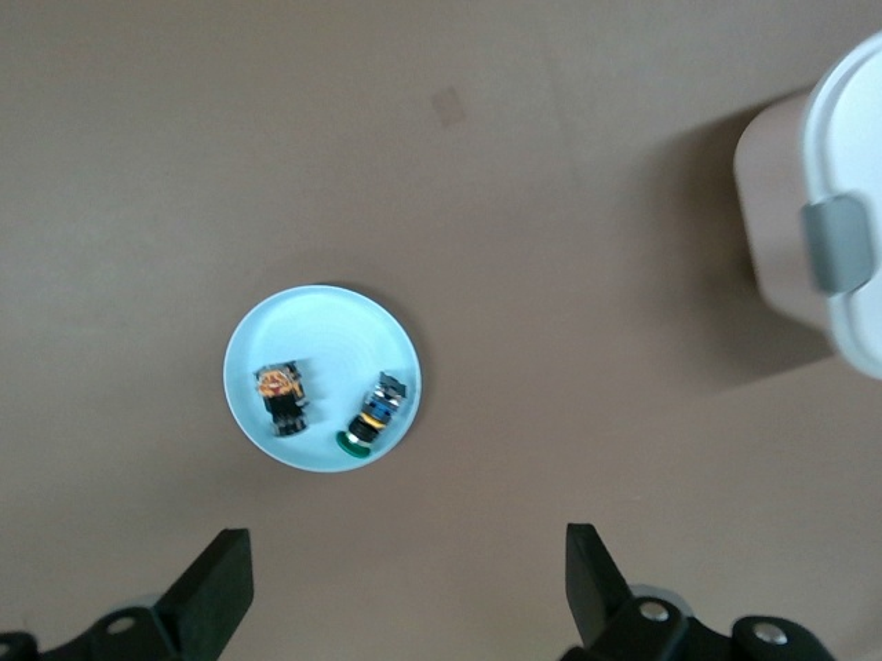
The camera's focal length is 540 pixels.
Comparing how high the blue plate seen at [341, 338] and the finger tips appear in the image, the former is higher.
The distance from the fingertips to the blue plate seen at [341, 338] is 365 mm.
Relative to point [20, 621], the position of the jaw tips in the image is higher.
